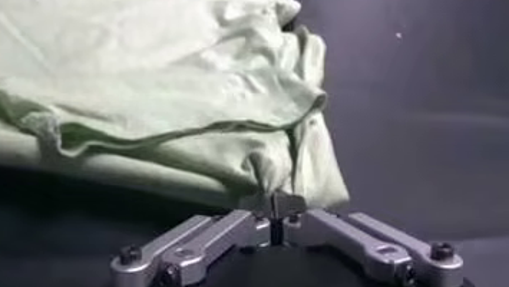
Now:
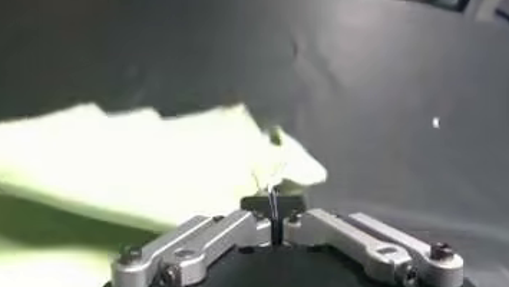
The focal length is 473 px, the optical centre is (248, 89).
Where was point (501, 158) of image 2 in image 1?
[452, 53]
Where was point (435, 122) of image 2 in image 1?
[398, 34]
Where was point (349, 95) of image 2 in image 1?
[327, 19]
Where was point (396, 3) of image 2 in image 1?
out of view
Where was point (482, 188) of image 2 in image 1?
[437, 70]
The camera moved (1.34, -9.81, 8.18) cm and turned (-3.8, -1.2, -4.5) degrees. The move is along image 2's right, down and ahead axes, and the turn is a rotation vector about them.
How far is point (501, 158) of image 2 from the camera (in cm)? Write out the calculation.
In image 1: (452, 53)
Lens distortion: small
Without the rotation = (452, 53) rotated by (3.8, 1.2, 4.5) degrees = (469, 38)
Disparity in y = 38 - 158 = -120 px
Pixels from centre = 38 - 89 = -51 px
Depth = (focal length * move down - pixels from centre * move ahead) / disparity = (473 * (-9.81) - (-51) * 8.18) / (-120) = (-4640.13 - (-417.18)) / (-120) = -4222.95 / (-120) = 35.2 cm
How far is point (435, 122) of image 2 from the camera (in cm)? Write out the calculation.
In image 1: (398, 34)
Lens distortion: small
Without the rotation = (398, 34) rotated by (3.8, 1.2, 4.5) degrees = (416, 14)
Disparity in y = 14 - 122 = -108 px
Pixels from centre = 14 - 89 = -75 px
Depth = (focal length * move down - pixels from centre * move ahead) / disparity = (473 * (-9.81) - (-75) * 8.18) / (-108) = (-4640.13 - (-613.5)) / (-108) = -4026.63 / (-108) = 37.3 cm
